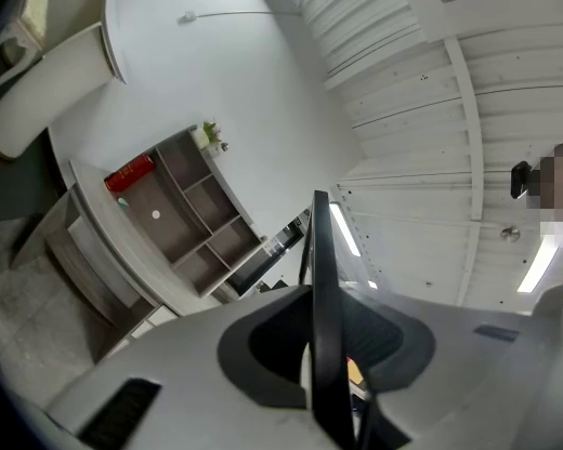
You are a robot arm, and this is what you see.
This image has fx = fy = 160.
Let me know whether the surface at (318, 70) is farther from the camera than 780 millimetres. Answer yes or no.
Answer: Yes
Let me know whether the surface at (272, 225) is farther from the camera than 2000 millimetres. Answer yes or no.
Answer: No
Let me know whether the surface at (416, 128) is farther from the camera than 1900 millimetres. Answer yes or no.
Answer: No
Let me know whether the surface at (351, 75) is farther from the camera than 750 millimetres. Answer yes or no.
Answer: Yes
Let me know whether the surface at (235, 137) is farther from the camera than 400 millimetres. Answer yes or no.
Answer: Yes
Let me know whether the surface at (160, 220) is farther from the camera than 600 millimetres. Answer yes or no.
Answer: Yes
